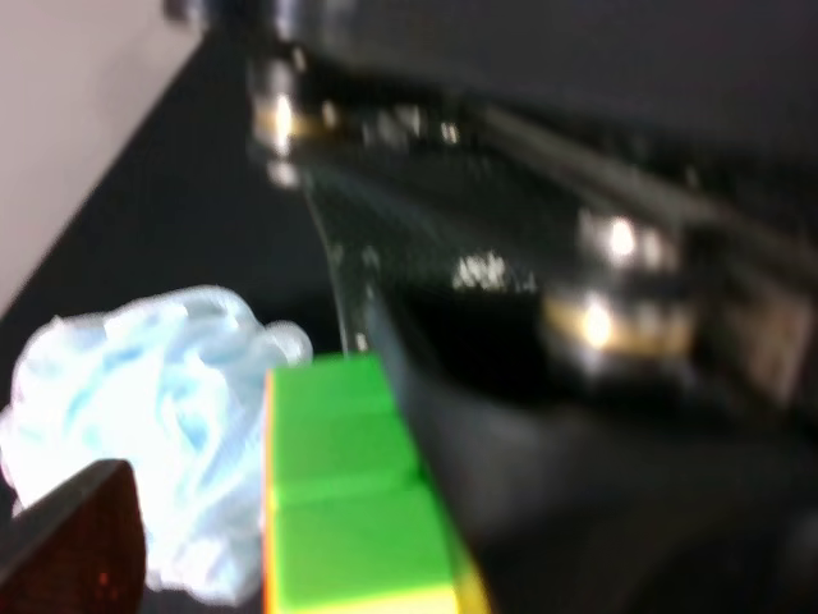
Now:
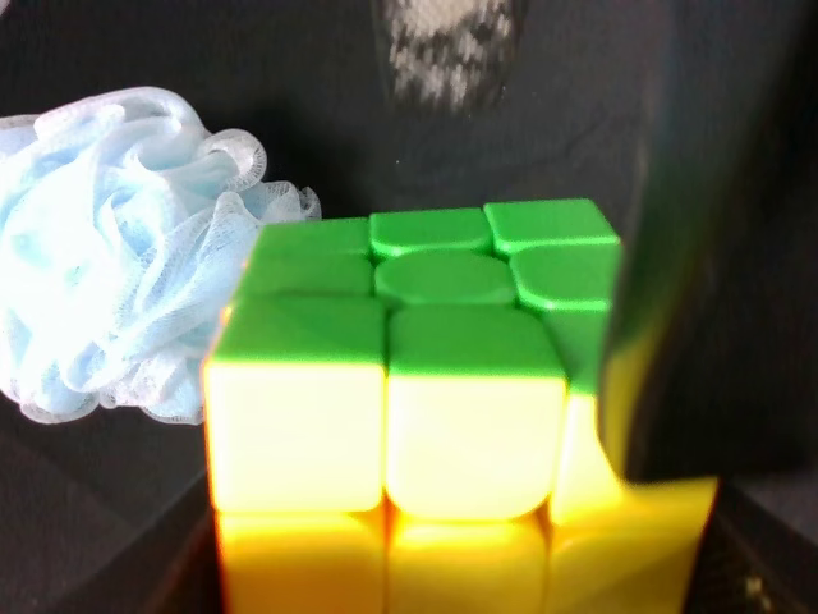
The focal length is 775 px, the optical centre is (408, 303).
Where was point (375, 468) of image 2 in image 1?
out of view
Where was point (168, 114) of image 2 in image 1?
[225, 312]
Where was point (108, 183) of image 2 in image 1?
[170, 379]
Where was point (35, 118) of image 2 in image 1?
[105, 319]
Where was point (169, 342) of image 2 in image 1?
[216, 526]
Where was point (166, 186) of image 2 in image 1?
[223, 380]
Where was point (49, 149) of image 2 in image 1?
[117, 347]
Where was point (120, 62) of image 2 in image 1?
[181, 257]
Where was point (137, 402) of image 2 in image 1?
[182, 585]
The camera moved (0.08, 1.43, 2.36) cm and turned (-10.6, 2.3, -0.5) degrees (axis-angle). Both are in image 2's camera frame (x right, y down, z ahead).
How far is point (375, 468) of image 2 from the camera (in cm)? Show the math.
Match in image 1: out of view, so can't triangulate
Depth ≈ 8.0 cm
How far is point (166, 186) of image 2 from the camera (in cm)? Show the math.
Match in image 1: (223, 380)
Lens distortion: small
Corrected for the turn = (223, 380) rotated by (10.6, -2.3, 0.5) degrees = (190, 234)
Shift in y = 234 - 186 = 48 px
Pixels from centre = 234 - 303 = -69 px
Depth = (focal length · move down - pixels from centre · move ahead) / shift = (775 · 1.43 - (-69) · 2.36) / 48 = (1108.25 - (-162.84)) / 48 = 1271.09 / 48 = 26.5 cm
